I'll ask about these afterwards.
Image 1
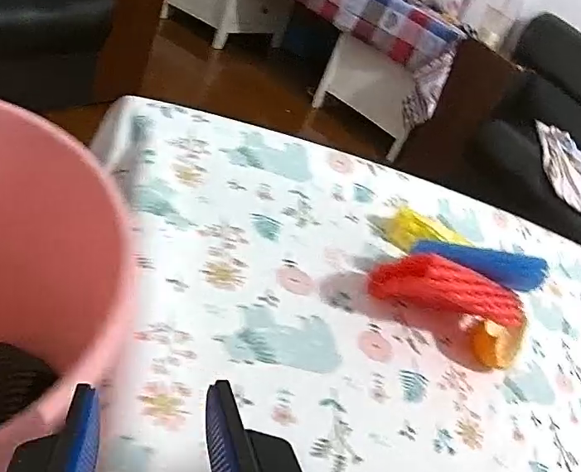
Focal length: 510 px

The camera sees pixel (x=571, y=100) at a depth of 67.2 inches.
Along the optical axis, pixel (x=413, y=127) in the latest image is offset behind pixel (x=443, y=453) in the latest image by 56.2 inches.
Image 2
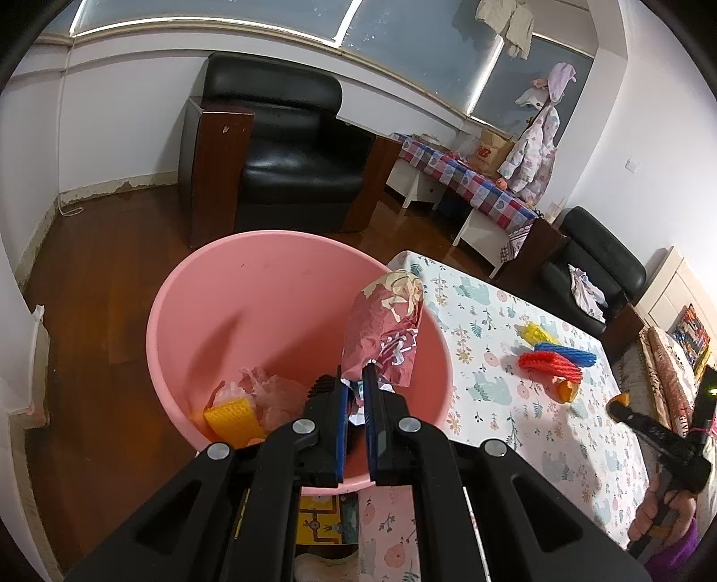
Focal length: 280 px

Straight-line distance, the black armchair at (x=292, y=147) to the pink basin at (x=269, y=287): 46.5 inches.
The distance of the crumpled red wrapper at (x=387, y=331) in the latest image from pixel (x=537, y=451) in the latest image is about 9.3 inches.
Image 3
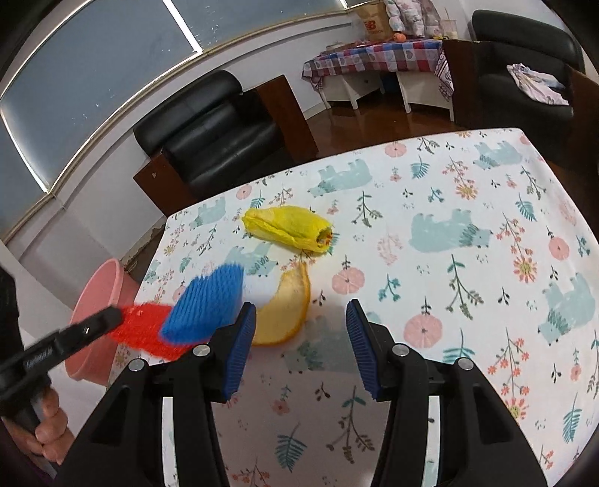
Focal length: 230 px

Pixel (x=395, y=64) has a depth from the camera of 39.8 inches.
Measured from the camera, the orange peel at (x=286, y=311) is 6.1 inches away.
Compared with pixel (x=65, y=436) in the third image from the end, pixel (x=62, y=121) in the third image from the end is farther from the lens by 43.1 inches.
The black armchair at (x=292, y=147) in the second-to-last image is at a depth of 45.8 inches.
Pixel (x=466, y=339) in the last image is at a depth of 3.8 inches.
